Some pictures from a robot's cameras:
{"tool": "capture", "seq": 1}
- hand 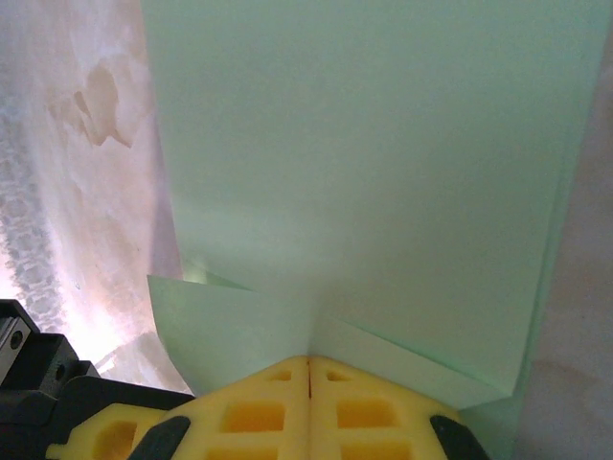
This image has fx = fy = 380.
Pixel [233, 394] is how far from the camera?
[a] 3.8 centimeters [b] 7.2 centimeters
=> b
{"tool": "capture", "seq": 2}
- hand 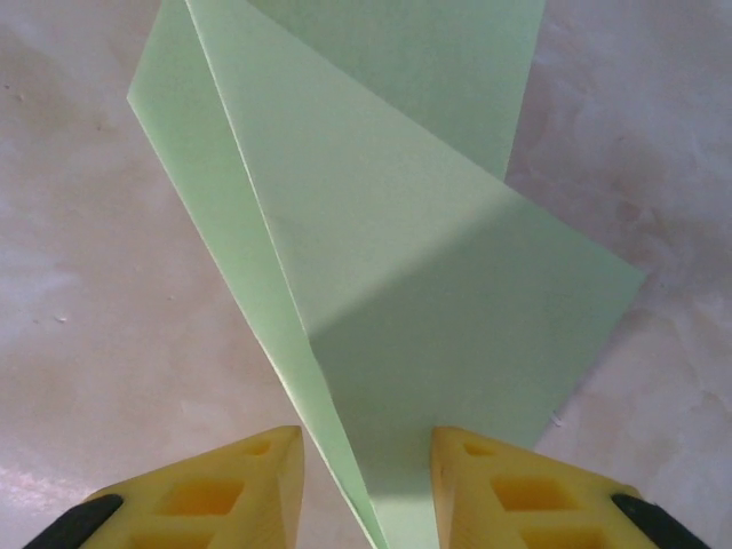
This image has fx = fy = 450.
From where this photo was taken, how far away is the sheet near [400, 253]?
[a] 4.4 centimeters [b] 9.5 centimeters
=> b
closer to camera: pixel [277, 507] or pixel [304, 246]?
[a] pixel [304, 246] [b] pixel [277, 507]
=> b
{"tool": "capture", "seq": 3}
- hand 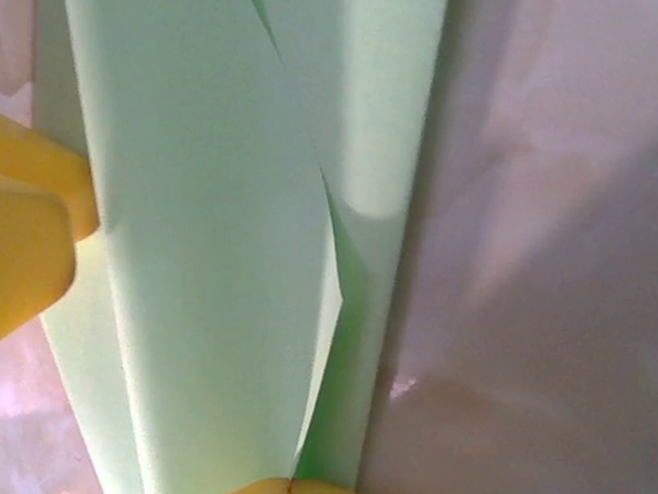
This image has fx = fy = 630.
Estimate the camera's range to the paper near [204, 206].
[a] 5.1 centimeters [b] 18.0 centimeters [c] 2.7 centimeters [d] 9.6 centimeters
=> d
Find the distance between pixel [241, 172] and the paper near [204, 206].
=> 0.9 centimeters.
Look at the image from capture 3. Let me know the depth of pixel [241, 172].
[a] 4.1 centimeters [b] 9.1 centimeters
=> b
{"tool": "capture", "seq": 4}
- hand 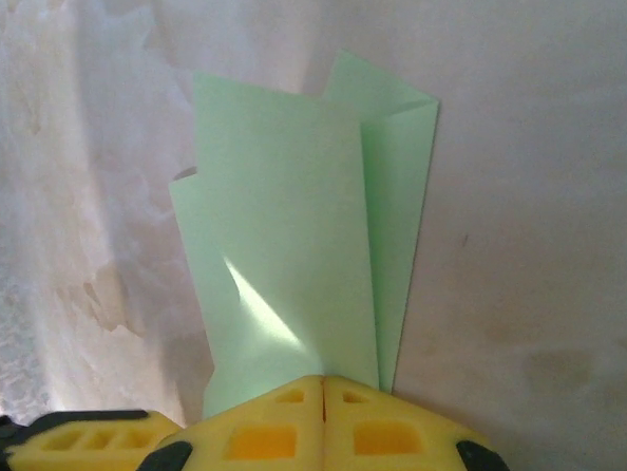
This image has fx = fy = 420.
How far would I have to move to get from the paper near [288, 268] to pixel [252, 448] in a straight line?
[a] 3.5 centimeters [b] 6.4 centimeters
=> a
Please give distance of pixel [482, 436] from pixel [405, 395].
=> 1.6 centimeters.
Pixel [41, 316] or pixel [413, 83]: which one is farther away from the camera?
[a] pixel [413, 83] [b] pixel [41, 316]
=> b
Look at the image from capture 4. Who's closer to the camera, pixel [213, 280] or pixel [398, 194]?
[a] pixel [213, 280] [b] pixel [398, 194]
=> b
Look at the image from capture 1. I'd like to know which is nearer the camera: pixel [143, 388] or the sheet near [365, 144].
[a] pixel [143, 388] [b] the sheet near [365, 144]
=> b
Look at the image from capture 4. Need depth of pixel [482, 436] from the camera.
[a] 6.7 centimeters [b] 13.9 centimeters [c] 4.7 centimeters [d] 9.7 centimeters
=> a
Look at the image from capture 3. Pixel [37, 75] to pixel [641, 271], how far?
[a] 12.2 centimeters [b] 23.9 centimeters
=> a
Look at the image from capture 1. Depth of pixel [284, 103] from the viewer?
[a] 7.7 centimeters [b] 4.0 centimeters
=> a
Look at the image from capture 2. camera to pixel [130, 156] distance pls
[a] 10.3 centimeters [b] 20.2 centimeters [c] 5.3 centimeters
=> a
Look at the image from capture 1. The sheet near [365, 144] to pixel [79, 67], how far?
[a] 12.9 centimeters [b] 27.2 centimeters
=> a
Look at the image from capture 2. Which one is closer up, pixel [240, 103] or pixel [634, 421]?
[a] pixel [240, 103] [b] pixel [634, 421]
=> a
